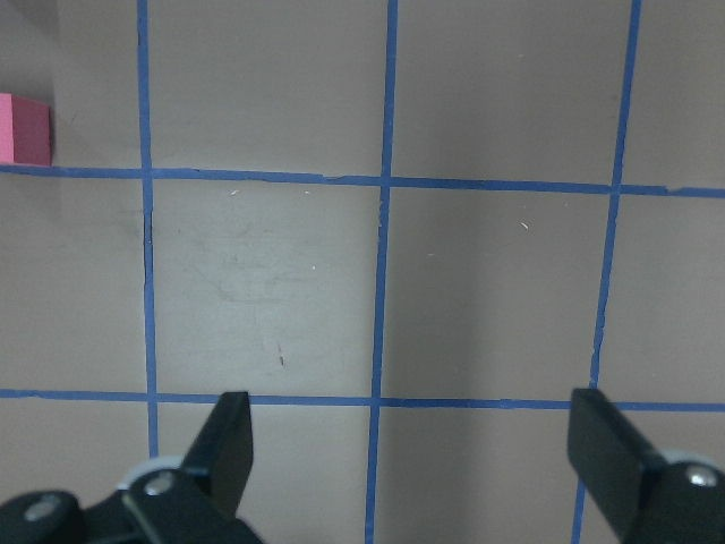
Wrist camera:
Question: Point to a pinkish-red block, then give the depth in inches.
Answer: <23, 127>, 18.9 inches

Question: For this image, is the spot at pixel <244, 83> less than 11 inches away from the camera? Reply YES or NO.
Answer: NO

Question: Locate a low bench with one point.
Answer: I don't see the low bench anywhere in the frame.

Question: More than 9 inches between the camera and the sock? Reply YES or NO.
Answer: This photo doesn't show any sock.

